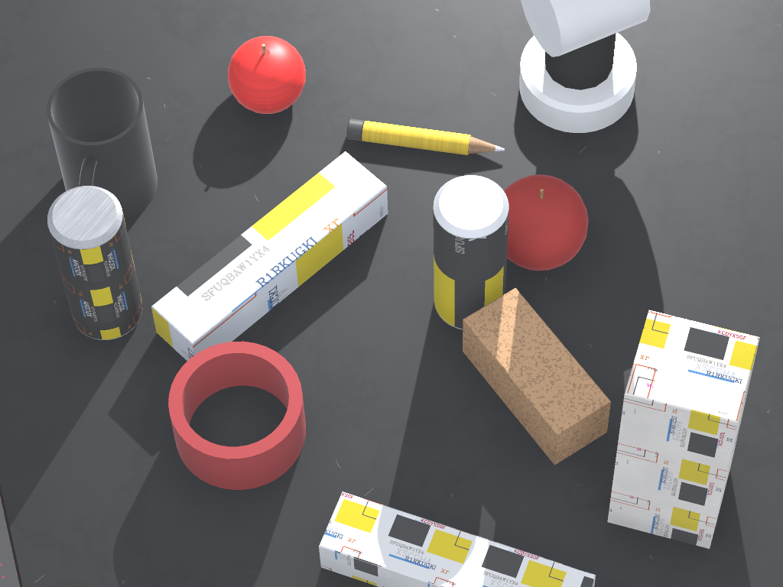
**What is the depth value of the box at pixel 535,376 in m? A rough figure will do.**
1.7

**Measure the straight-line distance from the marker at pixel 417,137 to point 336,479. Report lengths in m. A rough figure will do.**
0.3

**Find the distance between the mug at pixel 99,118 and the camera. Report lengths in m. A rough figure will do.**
1.8

